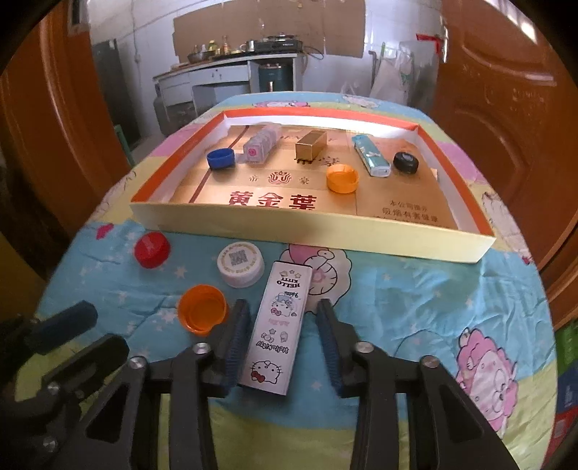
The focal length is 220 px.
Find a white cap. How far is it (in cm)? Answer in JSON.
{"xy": [241, 264], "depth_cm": 13.6}
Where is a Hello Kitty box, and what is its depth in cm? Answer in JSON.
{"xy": [279, 327], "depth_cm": 11.2}
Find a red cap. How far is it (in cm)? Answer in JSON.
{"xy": [151, 249], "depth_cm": 14.7}
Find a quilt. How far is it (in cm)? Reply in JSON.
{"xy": [415, 307], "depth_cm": 12.0}
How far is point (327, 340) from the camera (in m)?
0.10
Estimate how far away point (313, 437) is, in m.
0.08
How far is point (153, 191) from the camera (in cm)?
18.1
